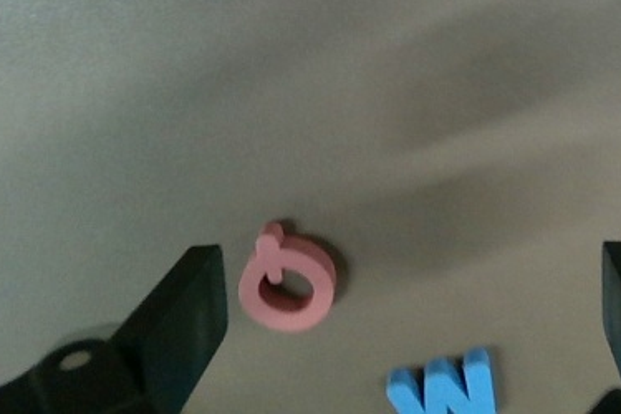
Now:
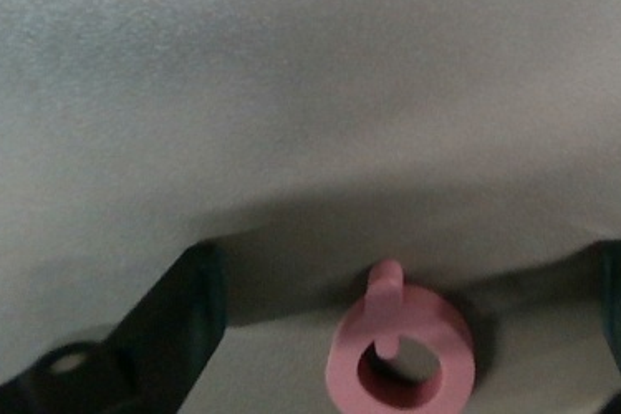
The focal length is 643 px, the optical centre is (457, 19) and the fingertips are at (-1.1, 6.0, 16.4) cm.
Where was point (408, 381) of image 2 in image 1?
[297, 296]
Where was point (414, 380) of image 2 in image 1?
[301, 295]
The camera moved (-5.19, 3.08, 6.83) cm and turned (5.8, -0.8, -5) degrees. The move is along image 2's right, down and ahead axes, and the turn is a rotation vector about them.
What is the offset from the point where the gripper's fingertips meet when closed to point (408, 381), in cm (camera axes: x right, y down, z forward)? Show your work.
Same point in image 1: (297, 296)
Lens distortion: small
With the camera's turn undone = (297, 296) rotated by (-5.8, 0.8, 5) degrees = (271, 360)
Parallax in x = 271 − 408 = -137 px
Pixels from centre = 271 − 457 = -186 px
Depth = (focal length × move right − pixels from centre × move ahead) / parallax = (643 × (-5.19) − (-186) × 6.83) / (-137) = (-3337.17 − (-1270.38)) / (-137) = -2066.79 / (-137) = 15.1 cm
Right of the camera = (x − centre x) × depth / focal length = (408 − 457) × 15.1 / 643 = -1.2 cm
Down from the camera = (y − centre y) × depth / focal length = (381 − 19) × 15.1 / 643 = 8.5 cm
From the fingertips = (right, down, depth) − fingertips = (-1.2, 8.5, 15.1) − (-1.1, 6.0, 16.4) = (-0.1, 2.5, -1.3) cm
Between the fingers? no
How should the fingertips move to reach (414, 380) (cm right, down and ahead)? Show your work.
Same point in image 1: (301, 295)
Lens distortion: small
With the camera's turn undone = (301, 295) rotated by (-5.8, 0.8, 5) degrees = (276, 359)
Parallax in x = 276 − 414 = -138 px
Pixels from centre = 276 − 457 = -181 px
Depth = (focal length × move right − pixels from centre × move ahead) / parallax = (643 × (-5.19) − (-181) × 6.83) / (-138) = (-3337.17 − (-1236.23)) / (-138) = -2100.94 / (-138) = 15.2 cm
Right of the camera = (x − centre x) × depth / focal length = (414 − 457) × 15.2 / 643 = -1.0 cm
Down from the camera = (y − centre y) × depth / focal length = (380 − 19) × 15.2 / 643 = 8.5 cm
From the fingertips = (right, down, depth) − fingertips = (-1.0, 8.5, 15.2) − (-1.1, 6.0, 16.4) = (0.1, 2.5, -1.2) cm
Between the fingers? no
